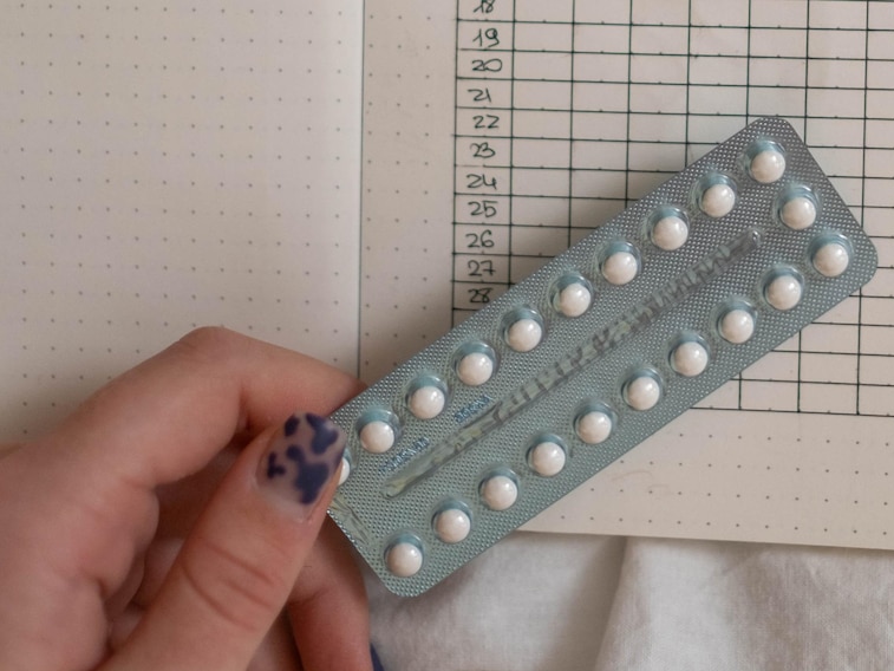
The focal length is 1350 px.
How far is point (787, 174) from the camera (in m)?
0.21
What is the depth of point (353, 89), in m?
0.23
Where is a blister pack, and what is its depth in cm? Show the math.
Position in the image: (594, 354)
Opposite edges: (348, 534), (830, 184)
Apparent span = √((830 - 348)² + (534 - 184)²) = 596 px
Actual span ≈ 9.6 cm
Depth = focal length · actual span / apparent span = 1350 · 9.6 / 596 = 21.7 cm
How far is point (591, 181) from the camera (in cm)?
23.1
